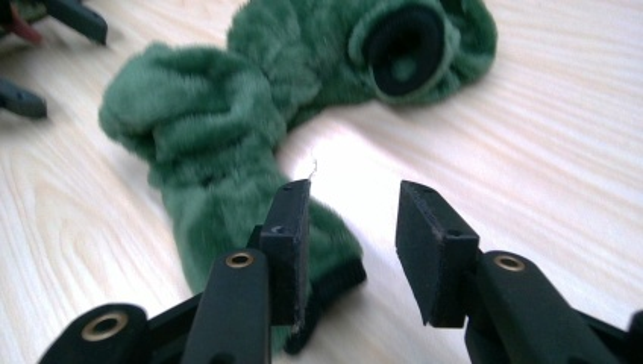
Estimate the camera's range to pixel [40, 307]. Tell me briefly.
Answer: About 0.154 metres from the camera.
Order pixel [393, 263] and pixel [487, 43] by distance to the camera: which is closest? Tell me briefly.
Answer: Pixel [393, 263], I think.
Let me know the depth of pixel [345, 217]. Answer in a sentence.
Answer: It's 0.162 metres away.
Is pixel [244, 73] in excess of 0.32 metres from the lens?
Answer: no
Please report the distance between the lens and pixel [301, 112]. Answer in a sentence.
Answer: Its depth is about 0.194 metres.
